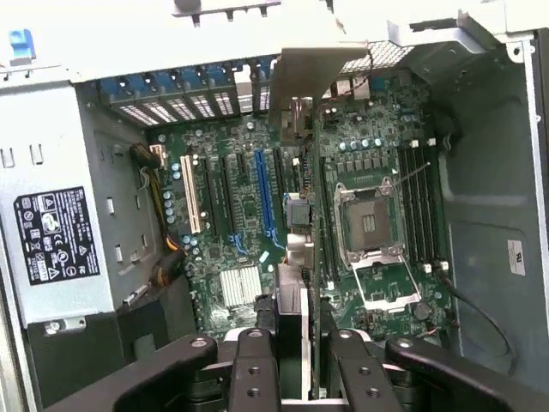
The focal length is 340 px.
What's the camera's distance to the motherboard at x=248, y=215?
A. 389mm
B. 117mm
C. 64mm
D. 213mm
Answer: A. 389mm
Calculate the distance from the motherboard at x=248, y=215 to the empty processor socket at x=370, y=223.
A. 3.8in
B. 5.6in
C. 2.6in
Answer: B. 5.6in
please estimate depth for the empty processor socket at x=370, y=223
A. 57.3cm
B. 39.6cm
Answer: B. 39.6cm
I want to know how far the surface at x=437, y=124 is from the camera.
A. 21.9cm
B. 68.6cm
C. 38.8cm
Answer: C. 38.8cm
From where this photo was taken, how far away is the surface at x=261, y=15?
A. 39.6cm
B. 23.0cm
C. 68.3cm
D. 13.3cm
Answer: A. 39.6cm
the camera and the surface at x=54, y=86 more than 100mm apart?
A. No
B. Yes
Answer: B. Yes
